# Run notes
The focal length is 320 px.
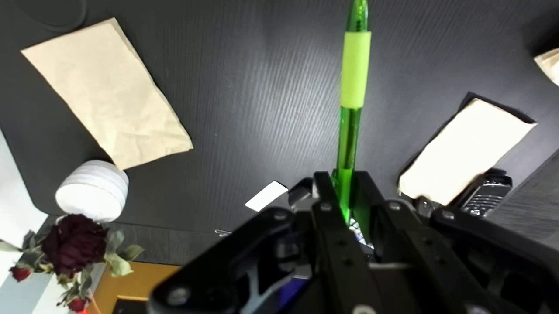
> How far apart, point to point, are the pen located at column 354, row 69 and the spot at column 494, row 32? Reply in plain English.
Estimated: 26 centimeters.
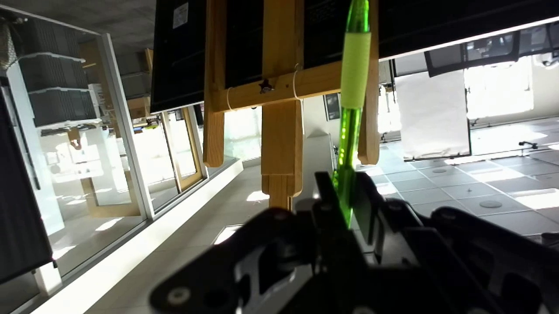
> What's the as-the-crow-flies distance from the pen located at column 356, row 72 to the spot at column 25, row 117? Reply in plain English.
That's roughly 400 centimeters.
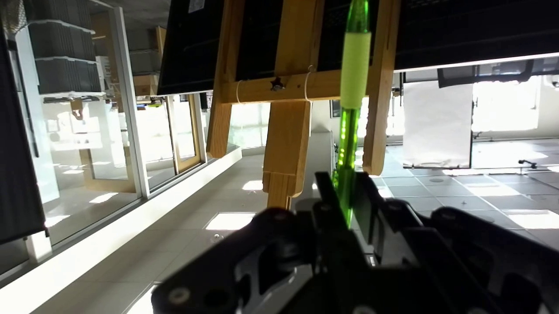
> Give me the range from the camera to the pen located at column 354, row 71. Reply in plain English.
About 14 centimeters.
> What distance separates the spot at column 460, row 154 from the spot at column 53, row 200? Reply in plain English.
Roughly 432 centimeters.
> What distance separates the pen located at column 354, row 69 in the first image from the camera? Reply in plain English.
14 centimeters from the camera.
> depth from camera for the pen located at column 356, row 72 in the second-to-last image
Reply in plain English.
Maybe 14 centimeters.
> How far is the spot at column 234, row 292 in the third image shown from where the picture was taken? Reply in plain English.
The depth is 9 centimeters.
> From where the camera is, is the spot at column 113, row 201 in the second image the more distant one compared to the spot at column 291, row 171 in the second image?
Yes
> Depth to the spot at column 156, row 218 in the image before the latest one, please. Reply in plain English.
It's 453 centimeters away.
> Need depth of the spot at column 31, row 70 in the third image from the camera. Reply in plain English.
Estimated at 316 centimeters.
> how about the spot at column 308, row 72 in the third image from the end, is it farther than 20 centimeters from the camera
Yes
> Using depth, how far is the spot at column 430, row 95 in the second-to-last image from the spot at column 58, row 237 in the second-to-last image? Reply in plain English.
Somewhere around 423 centimeters.
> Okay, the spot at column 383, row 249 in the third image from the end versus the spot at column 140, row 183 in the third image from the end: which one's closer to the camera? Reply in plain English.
The spot at column 383, row 249 in the third image from the end is the nearer one.
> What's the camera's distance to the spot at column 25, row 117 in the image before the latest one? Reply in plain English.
318 centimeters, roughly.
